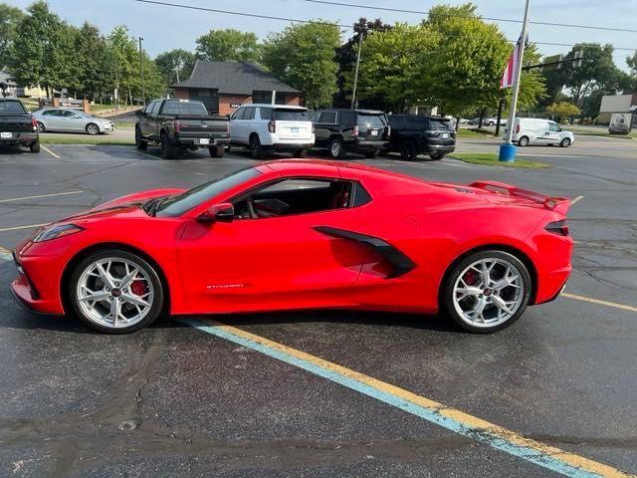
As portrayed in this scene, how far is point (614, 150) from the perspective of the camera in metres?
34.0

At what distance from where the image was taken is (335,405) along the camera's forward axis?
3.03m

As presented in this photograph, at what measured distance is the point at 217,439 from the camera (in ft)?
8.81

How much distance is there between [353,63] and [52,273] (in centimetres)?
5956

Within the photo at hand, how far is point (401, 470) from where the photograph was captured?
2.49m

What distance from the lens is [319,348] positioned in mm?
3801

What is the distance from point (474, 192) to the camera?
14.6 feet

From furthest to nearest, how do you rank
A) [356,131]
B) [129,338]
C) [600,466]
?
[356,131], [129,338], [600,466]

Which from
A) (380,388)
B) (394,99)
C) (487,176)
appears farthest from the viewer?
(394,99)

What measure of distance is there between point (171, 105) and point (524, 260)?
53.7 ft

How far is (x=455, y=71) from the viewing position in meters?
40.3

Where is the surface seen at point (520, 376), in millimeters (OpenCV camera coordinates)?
(1380, 944, 3488)

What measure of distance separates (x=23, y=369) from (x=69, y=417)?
0.75 metres

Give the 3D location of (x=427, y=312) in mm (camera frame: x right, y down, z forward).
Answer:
(885, 594, 4137)

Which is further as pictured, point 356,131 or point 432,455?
point 356,131

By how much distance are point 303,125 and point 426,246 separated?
14.8 metres

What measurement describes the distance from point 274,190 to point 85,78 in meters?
68.1

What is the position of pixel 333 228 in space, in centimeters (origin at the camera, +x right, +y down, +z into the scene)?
(12, -8, 392)

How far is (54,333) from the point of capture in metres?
3.90

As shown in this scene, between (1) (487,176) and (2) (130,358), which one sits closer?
(2) (130,358)

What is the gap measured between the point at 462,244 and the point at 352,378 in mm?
1385

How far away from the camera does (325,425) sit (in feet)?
9.31

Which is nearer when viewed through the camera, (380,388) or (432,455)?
(432,455)
